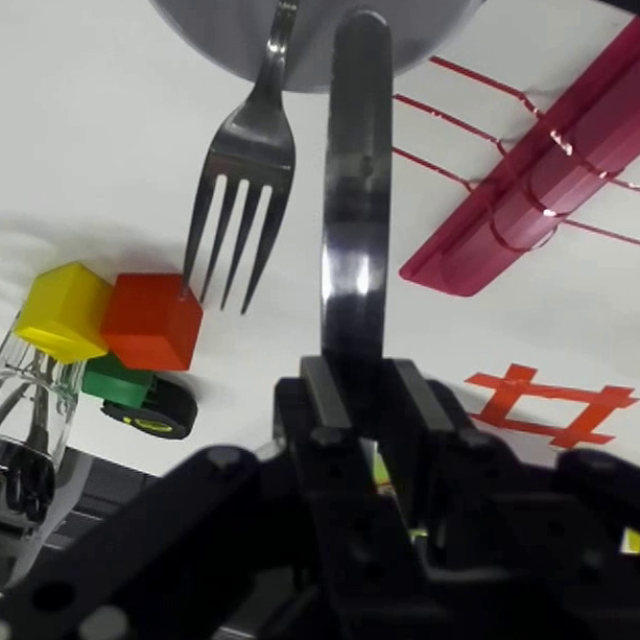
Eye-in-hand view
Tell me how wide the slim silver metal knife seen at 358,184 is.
0.015 meters
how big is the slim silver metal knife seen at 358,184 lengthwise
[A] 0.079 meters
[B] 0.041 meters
A
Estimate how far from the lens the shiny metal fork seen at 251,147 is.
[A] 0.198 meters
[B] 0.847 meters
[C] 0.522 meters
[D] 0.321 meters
A
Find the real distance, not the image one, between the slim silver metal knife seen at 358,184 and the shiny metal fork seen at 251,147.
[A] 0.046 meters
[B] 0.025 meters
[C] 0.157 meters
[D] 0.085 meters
A
